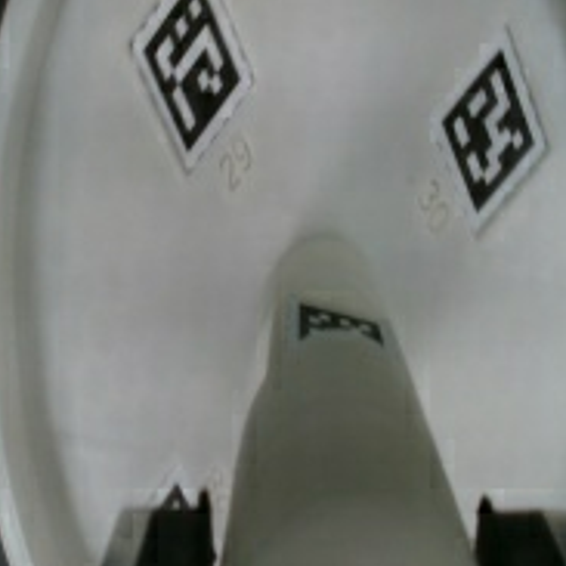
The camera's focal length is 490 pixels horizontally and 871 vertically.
Is it the case that the point at x=17, y=4 is closer to the camera than the point at x=54, y=267? Write 1 for yes and 0 for no. Answer: 1
What's the distance to the point at x=446, y=431 from the camera position? Use a full sentence. Answer: Measured from the camera, the point at x=446, y=431 is 158 millimeters away.
Please report the distance between the lens and the point at x=267, y=7. Use a full sentence. Answer: The point at x=267, y=7 appears at a camera distance of 141 millimeters.
Checking: how far is the point at x=539, y=255 from my camera right now? Use a full sentence. Answer: The image puts the point at x=539, y=255 at a depth of 148 millimeters.
Depth reading at the point at x=66, y=78? Use a full sentence. Answer: The range from the camera to the point at x=66, y=78 is 145 millimeters.
